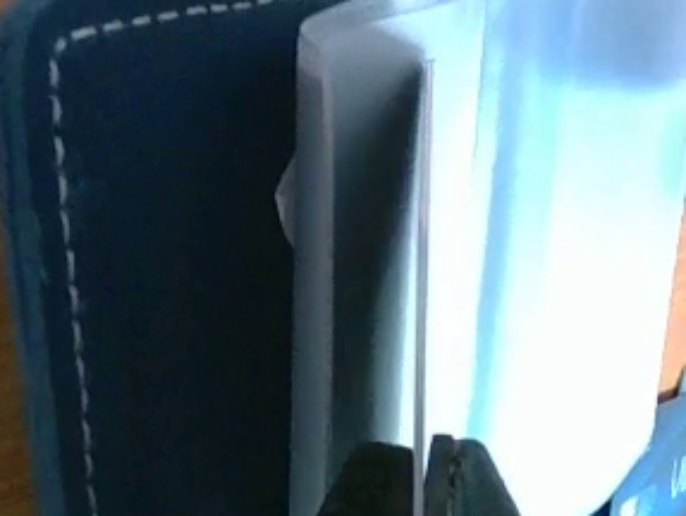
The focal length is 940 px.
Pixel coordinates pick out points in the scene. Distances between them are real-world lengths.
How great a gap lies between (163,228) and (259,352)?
23 millimetres

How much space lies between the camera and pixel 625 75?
0.465 ft

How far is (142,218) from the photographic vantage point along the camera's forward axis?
0.307 feet

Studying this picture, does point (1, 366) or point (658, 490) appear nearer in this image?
point (1, 366)

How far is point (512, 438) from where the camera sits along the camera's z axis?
15.2 centimetres

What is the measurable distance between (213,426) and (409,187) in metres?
0.036

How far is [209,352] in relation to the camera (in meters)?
0.106

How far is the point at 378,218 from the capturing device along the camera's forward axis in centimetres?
11.1

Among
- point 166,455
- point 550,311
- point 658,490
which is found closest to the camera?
point 166,455

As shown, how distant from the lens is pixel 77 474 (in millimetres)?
97

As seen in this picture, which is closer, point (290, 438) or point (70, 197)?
point (70, 197)

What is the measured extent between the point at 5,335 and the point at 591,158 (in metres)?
0.090

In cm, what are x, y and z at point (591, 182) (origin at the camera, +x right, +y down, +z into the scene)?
(3.9, -1.2, 14.5)

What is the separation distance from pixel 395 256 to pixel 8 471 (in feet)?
0.160

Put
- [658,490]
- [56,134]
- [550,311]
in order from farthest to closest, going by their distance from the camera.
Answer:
[658,490]
[550,311]
[56,134]

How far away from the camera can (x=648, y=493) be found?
251 millimetres

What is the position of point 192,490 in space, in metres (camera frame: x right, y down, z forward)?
(-0.017, 0.026, 0.110)

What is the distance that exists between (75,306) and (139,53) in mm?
25

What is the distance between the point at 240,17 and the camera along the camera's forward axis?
9.4 cm

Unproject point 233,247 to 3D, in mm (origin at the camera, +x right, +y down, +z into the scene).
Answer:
(-12, -1, 104)

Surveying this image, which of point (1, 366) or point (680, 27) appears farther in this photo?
point (680, 27)

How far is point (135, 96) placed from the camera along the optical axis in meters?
0.088
